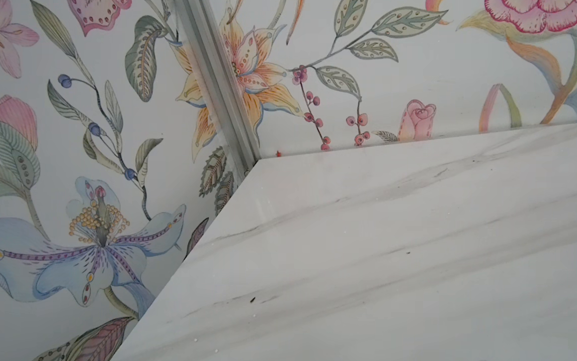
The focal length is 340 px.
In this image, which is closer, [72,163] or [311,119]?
[72,163]

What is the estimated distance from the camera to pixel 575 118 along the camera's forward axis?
16.31 inches

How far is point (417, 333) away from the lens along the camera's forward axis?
0.223 m

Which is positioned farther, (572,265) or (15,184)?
(15,184)

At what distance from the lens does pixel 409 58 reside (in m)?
0.452

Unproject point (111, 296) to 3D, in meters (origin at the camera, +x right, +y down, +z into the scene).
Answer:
(-0.184, 0.115, 0.363)

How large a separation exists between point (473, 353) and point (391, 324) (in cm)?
5.3

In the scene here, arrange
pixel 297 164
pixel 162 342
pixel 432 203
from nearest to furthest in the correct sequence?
pixel 162 342 < pixel 432 203 < pixel 297 164

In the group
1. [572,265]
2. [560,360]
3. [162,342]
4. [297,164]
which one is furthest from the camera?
[297,164]

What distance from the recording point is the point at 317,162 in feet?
1.573

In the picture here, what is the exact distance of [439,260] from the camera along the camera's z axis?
269 mm

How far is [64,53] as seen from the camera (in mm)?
341

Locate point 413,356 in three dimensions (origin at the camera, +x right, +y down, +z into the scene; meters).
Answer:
(0.081, 0.106, 0.211)

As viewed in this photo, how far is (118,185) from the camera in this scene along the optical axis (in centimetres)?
38.2

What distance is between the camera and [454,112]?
1.513 ft

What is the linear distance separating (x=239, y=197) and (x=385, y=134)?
0.235 m

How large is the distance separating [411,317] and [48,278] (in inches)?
12.24

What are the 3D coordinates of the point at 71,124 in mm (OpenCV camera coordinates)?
(-208, -50, 341)

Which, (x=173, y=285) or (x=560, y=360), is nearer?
(x=560, y=360)

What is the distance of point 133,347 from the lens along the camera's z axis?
0.955 ft

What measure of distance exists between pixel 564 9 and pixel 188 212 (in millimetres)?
516

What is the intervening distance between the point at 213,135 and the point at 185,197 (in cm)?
11.0

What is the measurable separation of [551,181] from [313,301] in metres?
0.250
